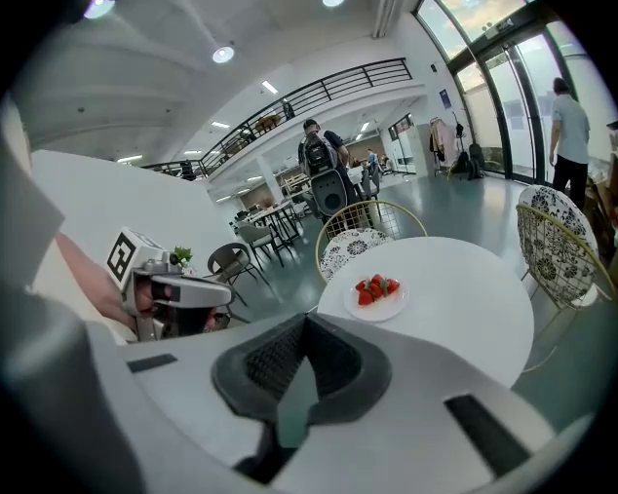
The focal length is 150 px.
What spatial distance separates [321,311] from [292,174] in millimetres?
5137

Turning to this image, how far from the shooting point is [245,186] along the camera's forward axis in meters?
5.25

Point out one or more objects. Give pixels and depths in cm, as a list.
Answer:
- plate [377,308]: 29.3 cm

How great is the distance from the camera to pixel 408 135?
353.2cm

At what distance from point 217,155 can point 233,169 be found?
1085 mm

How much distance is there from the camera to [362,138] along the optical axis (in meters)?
4.83

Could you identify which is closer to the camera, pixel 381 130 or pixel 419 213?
pixel 419 213

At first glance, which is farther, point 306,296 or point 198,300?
point 306,296

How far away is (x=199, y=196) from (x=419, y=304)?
4.10 m

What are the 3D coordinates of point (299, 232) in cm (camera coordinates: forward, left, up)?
(321.3, 20.4, 32.2)

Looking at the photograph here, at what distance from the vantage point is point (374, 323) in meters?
0.27

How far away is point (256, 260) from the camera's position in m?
2.33

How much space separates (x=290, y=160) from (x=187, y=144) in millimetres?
4157

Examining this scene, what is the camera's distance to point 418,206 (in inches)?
91.04

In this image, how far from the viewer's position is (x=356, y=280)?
0.40 m

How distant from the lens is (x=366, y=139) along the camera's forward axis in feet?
15.82

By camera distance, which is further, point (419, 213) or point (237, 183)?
point (237, 183)

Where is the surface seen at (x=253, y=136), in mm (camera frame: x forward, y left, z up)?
(4183, 1897, 3785)
